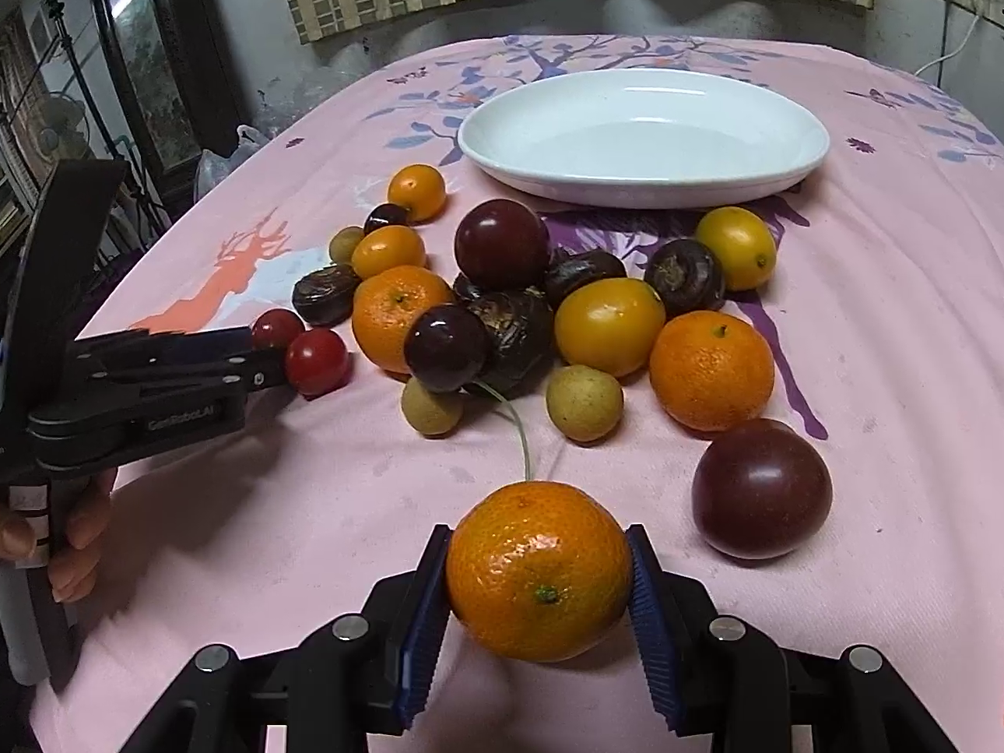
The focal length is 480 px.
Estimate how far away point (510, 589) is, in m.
0.095
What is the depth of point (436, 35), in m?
0.935
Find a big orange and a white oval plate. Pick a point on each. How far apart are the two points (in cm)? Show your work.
Big orange: at (539, 569), depth ~ 9.6 cm
White oval plate: at (609, 137), depth ~ 31.1 cm
Gap in the image plane ~ 24.5 cm
Depth gap = 31.1 - 9.6 = 21.5 cm
Total distance = sqrt(gap in the image plane**2 + depth gap**2) = sqrt(24.5**2 + 21.5**2) = 32.6 cm
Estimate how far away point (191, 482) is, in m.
0.183
